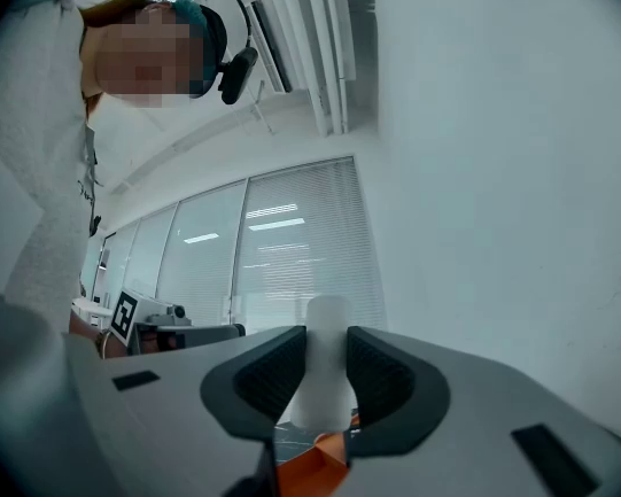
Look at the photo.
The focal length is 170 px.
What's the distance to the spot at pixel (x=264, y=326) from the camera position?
1.156 m
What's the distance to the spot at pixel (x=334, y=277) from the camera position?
1.157 m
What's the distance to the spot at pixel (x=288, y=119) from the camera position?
1.911 m
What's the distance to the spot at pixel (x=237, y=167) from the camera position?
1.806 m
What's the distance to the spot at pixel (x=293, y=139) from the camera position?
1.733 m
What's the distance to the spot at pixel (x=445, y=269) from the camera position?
0.700 m
